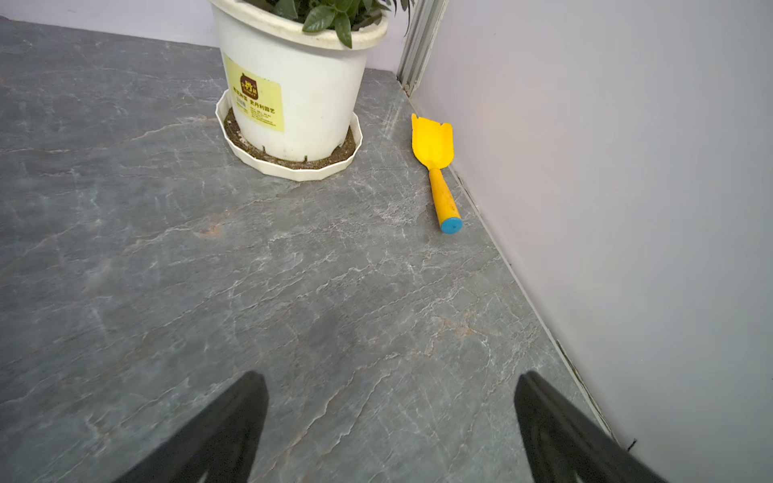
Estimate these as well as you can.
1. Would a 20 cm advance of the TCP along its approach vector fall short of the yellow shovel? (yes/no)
yes
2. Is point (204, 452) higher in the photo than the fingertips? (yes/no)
no
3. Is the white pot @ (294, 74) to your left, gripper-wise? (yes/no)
yes
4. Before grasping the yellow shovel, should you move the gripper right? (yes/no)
yes
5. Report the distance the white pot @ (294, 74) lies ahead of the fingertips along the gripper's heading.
20.2 cm
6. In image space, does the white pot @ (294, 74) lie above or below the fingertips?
above
